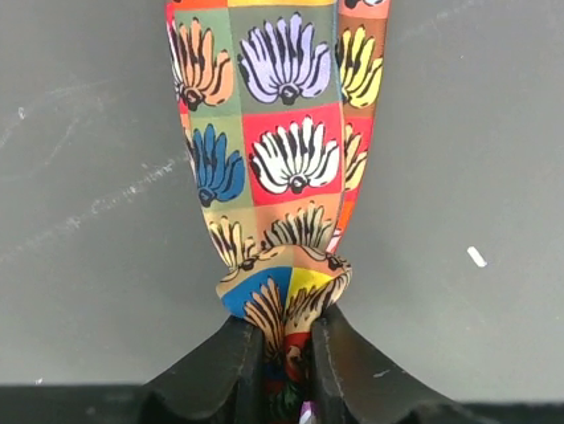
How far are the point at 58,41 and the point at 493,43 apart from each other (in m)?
0.094

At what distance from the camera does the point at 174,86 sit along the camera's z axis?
0.117 m

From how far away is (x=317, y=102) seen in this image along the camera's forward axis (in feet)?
0.367

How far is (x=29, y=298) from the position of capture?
0.148 meters

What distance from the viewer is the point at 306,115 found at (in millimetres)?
113

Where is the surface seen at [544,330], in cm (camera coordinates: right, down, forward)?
(8.0, 3.6, 15.5)

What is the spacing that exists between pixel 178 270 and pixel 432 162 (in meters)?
0.073

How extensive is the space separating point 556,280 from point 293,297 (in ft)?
0.262

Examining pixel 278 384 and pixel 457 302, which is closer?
pixel 278 384

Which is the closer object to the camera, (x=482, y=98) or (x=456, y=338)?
(x=482, y=98)

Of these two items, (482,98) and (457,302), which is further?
(457,302)

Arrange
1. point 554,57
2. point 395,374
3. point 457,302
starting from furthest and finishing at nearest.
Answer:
1. point 457,302
2. point 554,57
3. point 395,374

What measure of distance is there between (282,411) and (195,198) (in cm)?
5.7

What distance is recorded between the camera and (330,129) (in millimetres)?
115

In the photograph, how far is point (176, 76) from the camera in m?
0.112

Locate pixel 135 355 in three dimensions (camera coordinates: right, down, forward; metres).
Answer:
(-0.046, 0.045, 0.160)

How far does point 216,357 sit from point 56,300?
78 millimetres

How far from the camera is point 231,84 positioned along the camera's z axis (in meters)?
0.110

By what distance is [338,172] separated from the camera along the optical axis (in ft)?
0.389

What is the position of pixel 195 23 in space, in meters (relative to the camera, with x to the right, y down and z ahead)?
(-0.017, -0.038, 0.104)

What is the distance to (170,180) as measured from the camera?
129 mm

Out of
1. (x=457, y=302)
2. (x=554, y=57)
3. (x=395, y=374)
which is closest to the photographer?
(x=395, y=374)

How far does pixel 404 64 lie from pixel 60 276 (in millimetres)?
106
